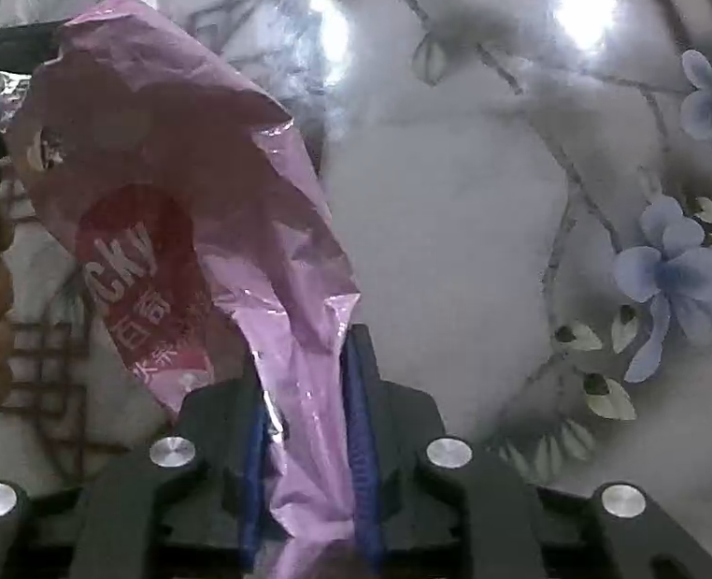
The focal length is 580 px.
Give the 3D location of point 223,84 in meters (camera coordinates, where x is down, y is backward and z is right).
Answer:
(-0.042, -0.110, -0.027)

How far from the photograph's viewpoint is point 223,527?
73 mm

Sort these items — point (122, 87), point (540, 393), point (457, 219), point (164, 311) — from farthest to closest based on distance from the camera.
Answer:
1. point (457, 219)
2. point (540, 393)
3. point (164, 311)
4. point (122, 87)

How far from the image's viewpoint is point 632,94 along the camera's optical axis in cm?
23.0

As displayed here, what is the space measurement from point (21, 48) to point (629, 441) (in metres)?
0.25

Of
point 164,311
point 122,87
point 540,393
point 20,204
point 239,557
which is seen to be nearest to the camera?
point 239,557

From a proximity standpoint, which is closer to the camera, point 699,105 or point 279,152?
point 279,152

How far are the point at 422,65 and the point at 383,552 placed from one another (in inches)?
9.35

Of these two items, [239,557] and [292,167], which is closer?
[239,557]

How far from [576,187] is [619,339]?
65mm

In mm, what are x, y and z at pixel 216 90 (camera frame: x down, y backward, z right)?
(-40, -110, -28)

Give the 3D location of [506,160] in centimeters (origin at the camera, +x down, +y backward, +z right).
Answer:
(-5.3, -23.5, 6.5)

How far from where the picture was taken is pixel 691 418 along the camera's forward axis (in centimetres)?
18.9

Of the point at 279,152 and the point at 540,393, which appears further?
the point at 540,393

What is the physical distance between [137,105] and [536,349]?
0.17 m

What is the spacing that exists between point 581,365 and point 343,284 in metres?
0.13

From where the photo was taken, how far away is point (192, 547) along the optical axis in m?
0.07

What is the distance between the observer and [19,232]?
289 mm

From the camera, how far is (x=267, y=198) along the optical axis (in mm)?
116

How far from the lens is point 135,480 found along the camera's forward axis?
0.244 feet

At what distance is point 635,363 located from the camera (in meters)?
0.20

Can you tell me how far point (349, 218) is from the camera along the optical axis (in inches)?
9.64
